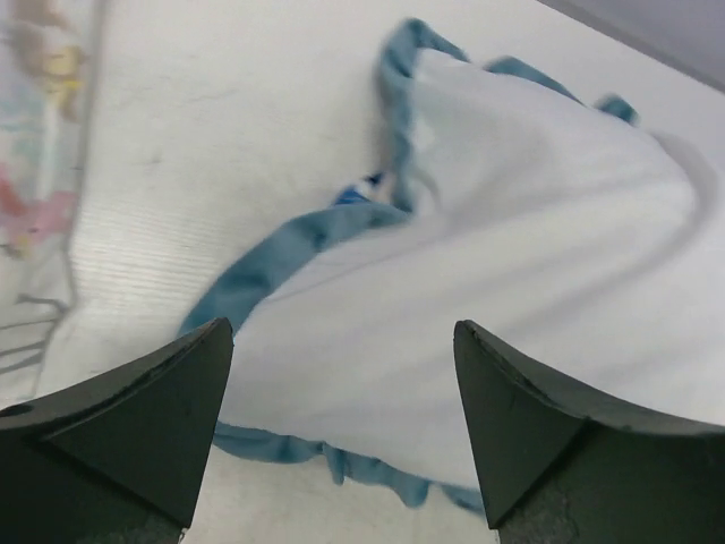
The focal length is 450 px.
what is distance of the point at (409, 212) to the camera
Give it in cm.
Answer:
33 cm
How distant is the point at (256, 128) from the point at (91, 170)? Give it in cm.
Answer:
12 cm
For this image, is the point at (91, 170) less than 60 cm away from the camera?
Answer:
Yep
